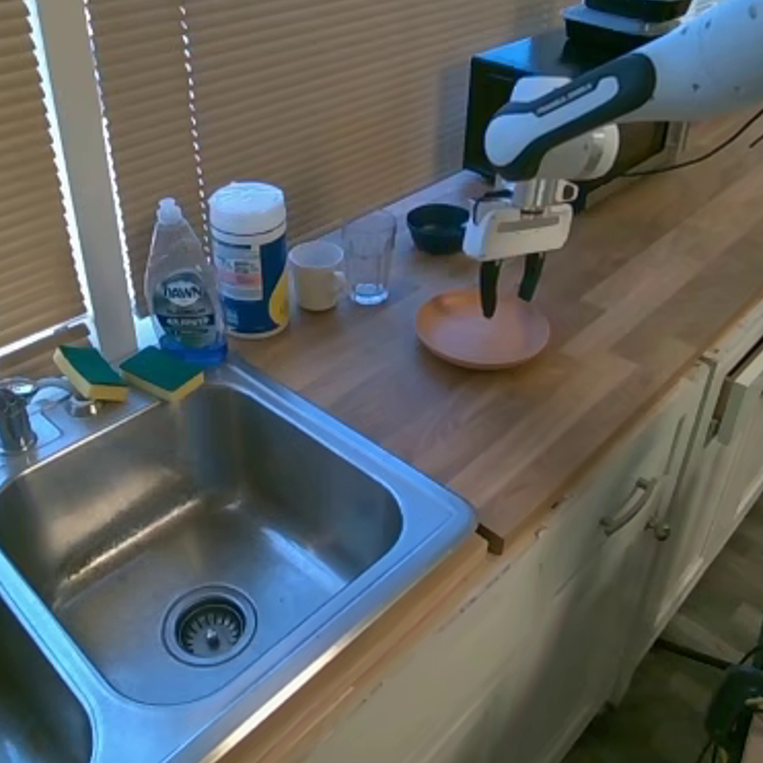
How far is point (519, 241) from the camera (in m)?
1.178
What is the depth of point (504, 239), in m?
1.157
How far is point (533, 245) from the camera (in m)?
1.200
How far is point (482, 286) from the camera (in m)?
1.195
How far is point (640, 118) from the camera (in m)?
0.892
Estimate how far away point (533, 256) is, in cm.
123.1
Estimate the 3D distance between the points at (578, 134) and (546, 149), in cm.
4.6
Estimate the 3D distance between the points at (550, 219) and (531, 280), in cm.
9.8
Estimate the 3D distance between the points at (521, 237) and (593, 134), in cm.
20.1
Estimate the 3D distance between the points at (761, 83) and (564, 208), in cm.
42.7
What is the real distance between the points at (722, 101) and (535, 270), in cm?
43.8
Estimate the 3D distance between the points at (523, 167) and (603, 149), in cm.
11.7
